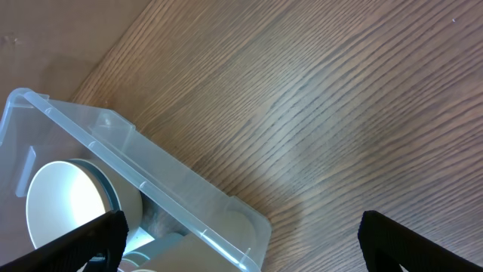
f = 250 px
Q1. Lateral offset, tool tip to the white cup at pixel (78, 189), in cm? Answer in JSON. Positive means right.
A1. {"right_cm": -25.3}

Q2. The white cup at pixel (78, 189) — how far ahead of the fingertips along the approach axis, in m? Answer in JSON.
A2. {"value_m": 0.235}

